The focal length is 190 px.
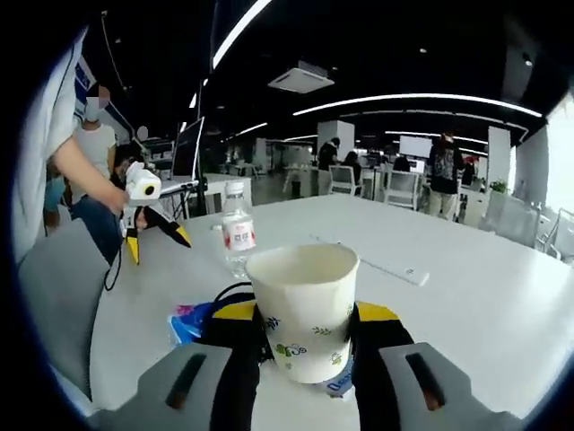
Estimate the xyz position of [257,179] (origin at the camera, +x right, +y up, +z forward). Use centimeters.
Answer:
(-125.1, 115.9, 516.3)

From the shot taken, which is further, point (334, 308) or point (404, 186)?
point (404, 186)

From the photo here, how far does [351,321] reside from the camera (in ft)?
0.304

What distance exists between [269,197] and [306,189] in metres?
0.908

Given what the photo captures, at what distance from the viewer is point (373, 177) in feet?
11.561

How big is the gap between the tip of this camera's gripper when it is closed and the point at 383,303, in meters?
0.197

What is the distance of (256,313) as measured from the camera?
8.8 cm

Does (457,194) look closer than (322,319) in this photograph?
No

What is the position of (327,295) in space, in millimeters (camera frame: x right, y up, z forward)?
(11, -31, 74)

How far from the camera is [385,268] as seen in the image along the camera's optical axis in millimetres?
361

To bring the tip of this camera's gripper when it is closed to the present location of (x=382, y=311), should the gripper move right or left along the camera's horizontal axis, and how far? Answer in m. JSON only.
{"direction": "right", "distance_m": 0.034}

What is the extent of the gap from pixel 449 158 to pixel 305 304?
2.671m

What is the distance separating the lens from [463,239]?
18.98 inches

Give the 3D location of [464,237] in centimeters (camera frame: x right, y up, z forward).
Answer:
(58.5, -6.3, 49.6)

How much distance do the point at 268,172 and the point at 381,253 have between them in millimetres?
5297

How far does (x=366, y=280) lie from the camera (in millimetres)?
327

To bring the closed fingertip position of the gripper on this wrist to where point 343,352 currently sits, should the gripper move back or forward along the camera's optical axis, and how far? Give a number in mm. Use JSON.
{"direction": "back", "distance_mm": 35}

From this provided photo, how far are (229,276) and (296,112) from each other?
5447 mm

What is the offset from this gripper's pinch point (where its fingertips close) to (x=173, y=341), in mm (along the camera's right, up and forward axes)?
(-181, -105, 40)

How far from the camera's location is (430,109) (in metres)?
3.337

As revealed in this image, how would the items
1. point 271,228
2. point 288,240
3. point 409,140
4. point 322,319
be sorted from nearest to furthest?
point 322,319 → point 288,240 → point 271,228 → point 409,140

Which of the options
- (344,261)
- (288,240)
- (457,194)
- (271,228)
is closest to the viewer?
(344,261)

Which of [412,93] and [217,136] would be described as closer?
[412,93]

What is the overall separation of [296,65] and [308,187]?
9.055ft

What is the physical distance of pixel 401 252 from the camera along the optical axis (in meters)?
0.425

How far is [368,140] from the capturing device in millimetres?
3366

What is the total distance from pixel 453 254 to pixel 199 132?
899 millimetres
